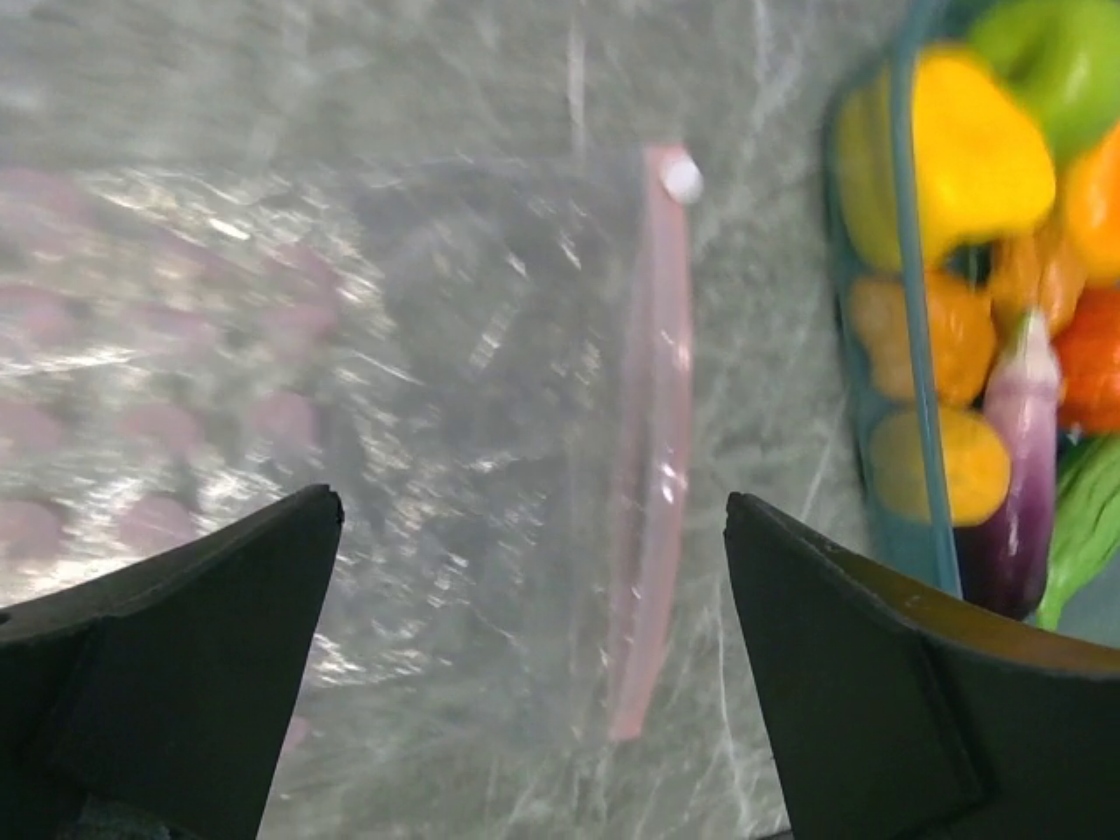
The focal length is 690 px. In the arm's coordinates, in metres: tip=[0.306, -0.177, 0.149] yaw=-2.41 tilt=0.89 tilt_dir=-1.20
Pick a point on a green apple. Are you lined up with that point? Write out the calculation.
Green apple: at (1052, 51)
Spot straight below the gripper: (409, 447)
Error right in the image ≈ 0.258 m
Error up in the image ≈ 0.168 m
Image right, in the arm's axes = (cos(yaw), sin(yaw)) = (cos(-2.41), sin(-2.41)) = (-0.744, -0.668)
Image up, in the arm's axes = (-sin(yaw), cos(yaw)) = (0.668, -0.744)
Move = error right · image right + error up · image up = 0.258 · (-0.744, -0.668) + 0.168 · (0.668, -0.744) = (-0.080, -0.297) m
Target = tip + move = (0.306, -0.177) + (-0.080, -0.297) = (0.226, -0.474) m
Length of the move = √((-0.080)² + (-0.297)²) = 0.308 m
Lined up (within 0.02 m)? 0.308 ≥ 0.02, so no
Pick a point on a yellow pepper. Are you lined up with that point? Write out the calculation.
Yellow pepper: at (986, 179)
Spot straight below the gripper: (409, 447)
Error right in the image ≈ 0.220 m
Error up in the image ≈ 0.110 m
Image right, in the arm's axes = (cos(yaw), sin(yaw)) = (cos(-2.41), sin(-2.41)) = (-0.744, -0.668)
Image up, in the arm's axes = (-sin(yaw), cos(yaw)) = (0.668, -0.744)
Move = error right · image right + error up · image up = 0.220 · (-0.744, -0.668) + 0.110 · (0.668, -0.744) = (-0.090, -0.229) m
Target = tip + move = (0.306, -0.177) + (-0.090, -0.229) = (0.216, -0.406) m
Length of the move = √((-0.090)² + (-0.229)²) = 0.246 m
Lined up (within 0.02 m)? 0.246 ≥ 0.02, so no
